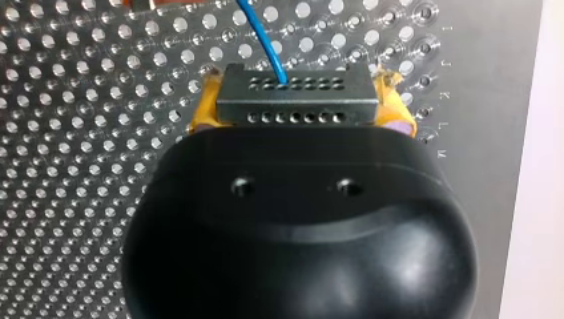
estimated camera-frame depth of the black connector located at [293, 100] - 0.123 m
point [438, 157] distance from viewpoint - 0.271 m
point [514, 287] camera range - 0.315 m
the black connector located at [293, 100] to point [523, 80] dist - 0.188 m
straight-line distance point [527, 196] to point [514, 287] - 0.083 m
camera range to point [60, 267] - 0.384 m
